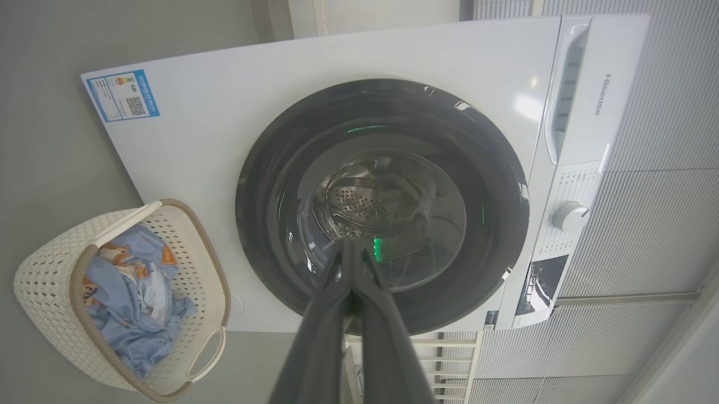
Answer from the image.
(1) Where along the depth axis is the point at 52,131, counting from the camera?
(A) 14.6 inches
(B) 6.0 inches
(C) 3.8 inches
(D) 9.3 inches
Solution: (A)
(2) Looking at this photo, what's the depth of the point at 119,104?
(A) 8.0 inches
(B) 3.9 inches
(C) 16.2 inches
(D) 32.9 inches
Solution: (C)
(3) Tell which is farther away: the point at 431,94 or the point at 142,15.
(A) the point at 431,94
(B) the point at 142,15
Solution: (B)
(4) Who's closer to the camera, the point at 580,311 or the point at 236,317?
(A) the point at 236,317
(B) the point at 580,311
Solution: (A)
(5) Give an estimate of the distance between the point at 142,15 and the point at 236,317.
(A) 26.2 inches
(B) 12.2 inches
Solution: (A)
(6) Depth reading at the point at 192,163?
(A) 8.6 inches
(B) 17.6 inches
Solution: (B)
